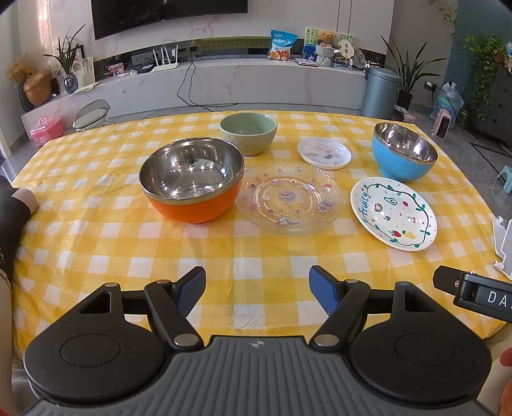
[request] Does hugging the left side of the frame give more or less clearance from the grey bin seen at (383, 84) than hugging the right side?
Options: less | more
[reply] more
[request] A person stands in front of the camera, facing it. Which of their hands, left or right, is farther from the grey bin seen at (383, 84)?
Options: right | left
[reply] right
